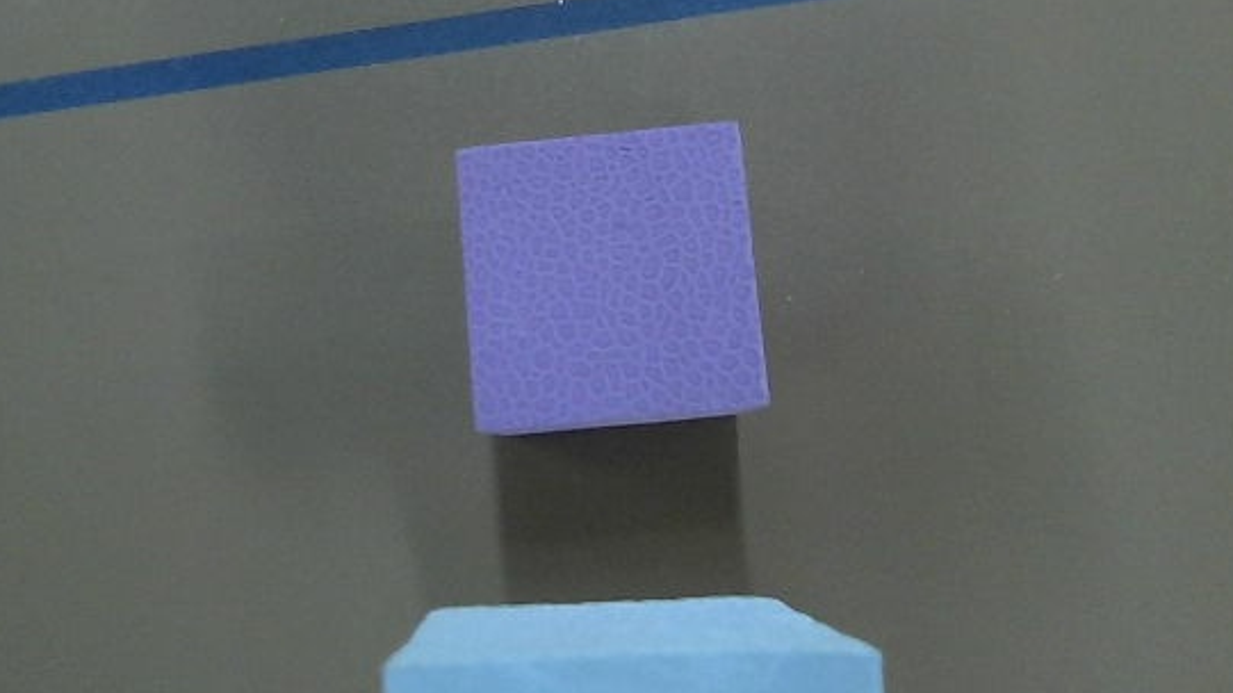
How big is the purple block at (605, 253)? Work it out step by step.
Real span ~ 6.1 cm
Edges: (594, 135), (623, 423)
Apparent span = sqrt((623 - 594)**2 + (423 - 135)**2) = 289 px
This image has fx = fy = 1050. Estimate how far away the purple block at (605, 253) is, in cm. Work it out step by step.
Depth = focal length * real span / apparent span = 1050 * 6.1 / 289 = 22.2 cm
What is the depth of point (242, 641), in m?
0.279
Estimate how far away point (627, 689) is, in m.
0.127
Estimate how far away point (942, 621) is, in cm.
26.8
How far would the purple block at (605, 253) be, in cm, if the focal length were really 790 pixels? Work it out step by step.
Depth = focal length * real span / apparent span = 790 * 6.1 / 289 = 16.7 cm
